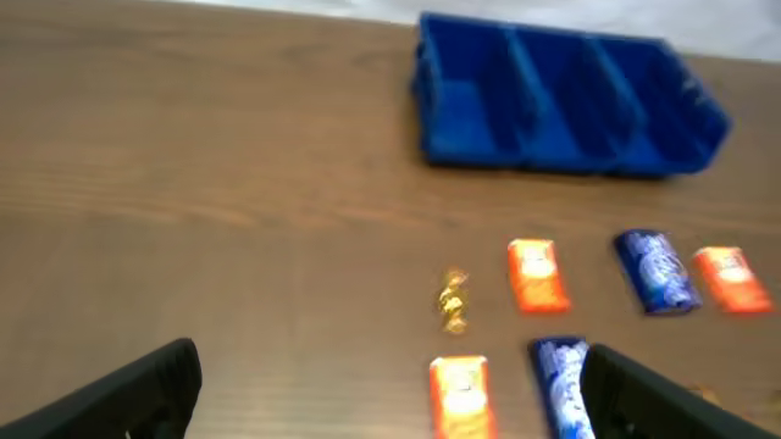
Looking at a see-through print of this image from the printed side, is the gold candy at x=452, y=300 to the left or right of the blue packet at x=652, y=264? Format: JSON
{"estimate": "left"}

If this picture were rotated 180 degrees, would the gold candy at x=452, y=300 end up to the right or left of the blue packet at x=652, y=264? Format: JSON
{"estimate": "right"}

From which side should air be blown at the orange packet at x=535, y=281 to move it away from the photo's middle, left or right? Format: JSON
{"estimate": "left"}

